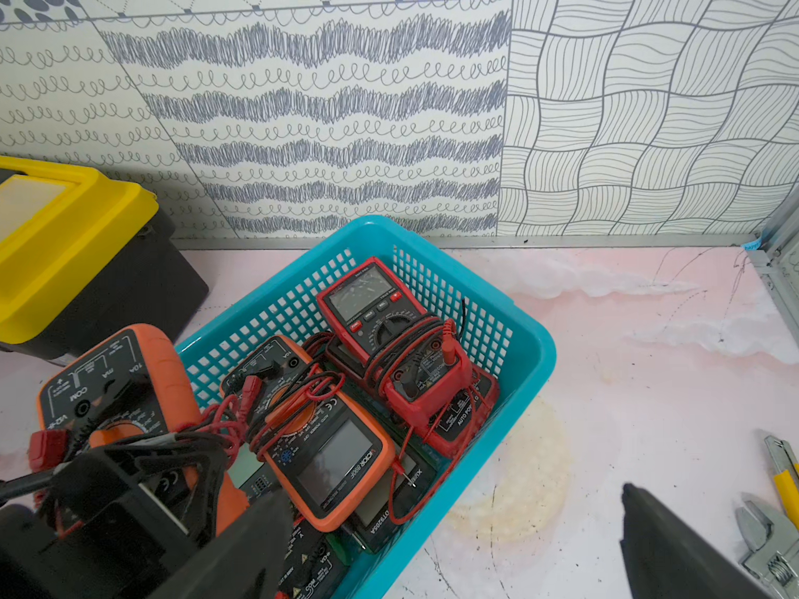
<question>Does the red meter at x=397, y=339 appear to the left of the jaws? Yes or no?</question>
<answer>Yes</answer>
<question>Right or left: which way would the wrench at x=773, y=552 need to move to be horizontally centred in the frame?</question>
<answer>Left</answer>
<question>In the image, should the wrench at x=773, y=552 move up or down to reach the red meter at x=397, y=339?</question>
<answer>Up</answer>
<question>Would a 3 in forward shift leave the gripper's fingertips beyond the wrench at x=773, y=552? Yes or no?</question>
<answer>No</answer>
